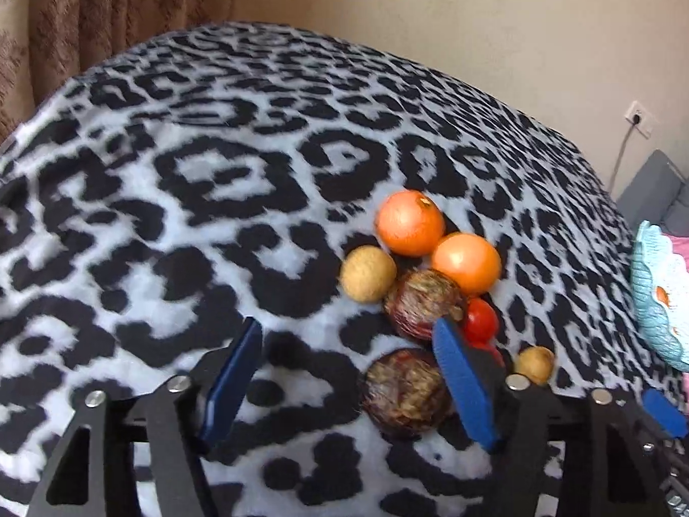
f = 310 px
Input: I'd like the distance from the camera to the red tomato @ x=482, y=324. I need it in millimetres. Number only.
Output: 150
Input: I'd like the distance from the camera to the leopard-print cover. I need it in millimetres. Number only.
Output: 172
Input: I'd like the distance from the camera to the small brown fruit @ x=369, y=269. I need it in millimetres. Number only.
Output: 147
